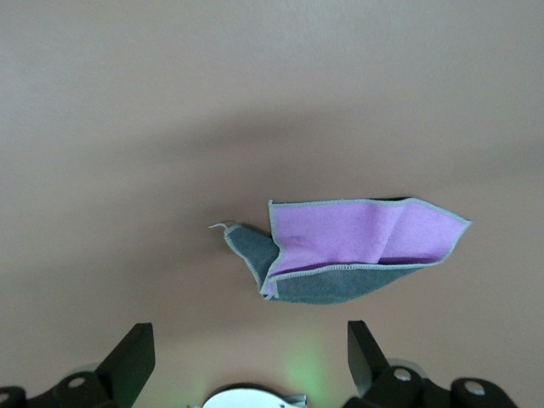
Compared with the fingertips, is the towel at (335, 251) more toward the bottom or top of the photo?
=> Top.
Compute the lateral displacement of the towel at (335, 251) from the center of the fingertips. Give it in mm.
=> Right: 85 millimetres.
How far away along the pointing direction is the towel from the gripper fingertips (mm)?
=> 221 millimetres.
